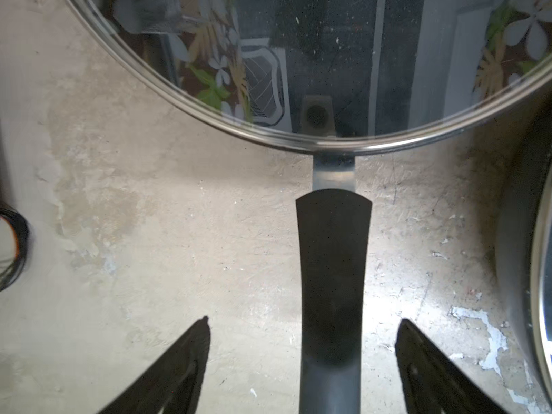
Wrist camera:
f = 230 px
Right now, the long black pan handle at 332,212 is 5 centimeters from the gripper tips.
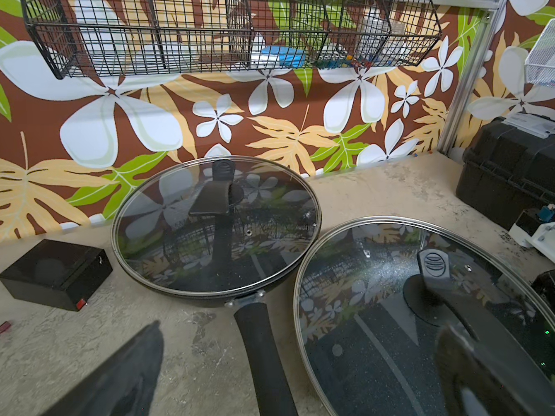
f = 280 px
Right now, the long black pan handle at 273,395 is 18 centimeters from the gripper tips.
